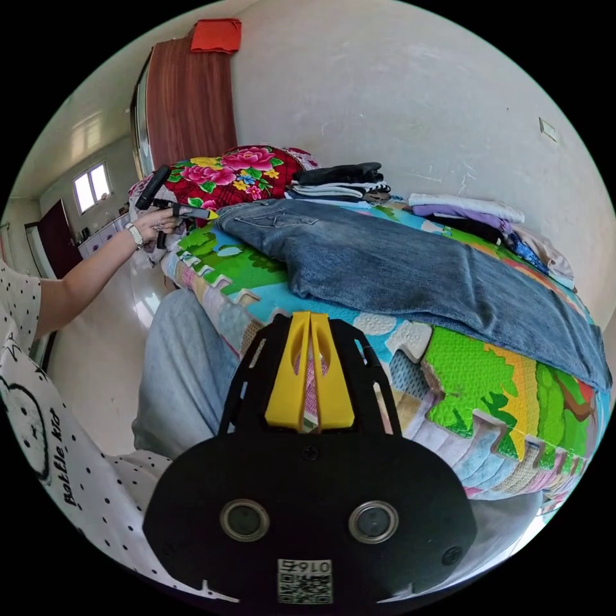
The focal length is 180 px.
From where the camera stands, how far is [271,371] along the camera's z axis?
0.076 metres

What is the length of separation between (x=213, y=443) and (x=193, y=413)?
363 millimetres

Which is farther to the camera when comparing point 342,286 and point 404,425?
point 342,286

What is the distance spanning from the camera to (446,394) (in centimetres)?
13.1

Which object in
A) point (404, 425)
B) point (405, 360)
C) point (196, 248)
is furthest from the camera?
point (196, 248)

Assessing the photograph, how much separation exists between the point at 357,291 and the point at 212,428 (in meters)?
0.398

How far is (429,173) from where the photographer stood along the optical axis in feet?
2.269

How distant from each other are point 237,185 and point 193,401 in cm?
82.7

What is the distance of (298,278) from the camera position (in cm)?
25.7

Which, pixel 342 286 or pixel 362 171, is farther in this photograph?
pixel 362 171

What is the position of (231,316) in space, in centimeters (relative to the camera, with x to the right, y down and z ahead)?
(-13.5, 0.5, 29.0)

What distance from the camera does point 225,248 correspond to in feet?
1.373

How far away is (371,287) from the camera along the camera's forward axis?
0.784 feet

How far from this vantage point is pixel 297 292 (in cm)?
25.8

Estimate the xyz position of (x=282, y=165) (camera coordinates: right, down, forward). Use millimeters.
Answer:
(-161, -816, 789)

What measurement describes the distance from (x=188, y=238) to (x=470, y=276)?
787mm

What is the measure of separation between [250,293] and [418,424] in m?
0.289

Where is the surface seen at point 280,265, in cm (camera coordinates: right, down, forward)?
(-5.9, -9.0, 32.9)

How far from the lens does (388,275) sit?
0.256 m

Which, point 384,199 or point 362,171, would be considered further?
point 384,199

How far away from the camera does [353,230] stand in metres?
0.391

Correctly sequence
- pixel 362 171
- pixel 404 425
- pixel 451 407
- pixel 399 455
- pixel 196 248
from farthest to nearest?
1. pixel 362 171
2. pixel 196 248
3. pixel 404 425
4. pixel 451 407
5. pixel 399 455

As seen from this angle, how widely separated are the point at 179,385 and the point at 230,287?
0.770 ft
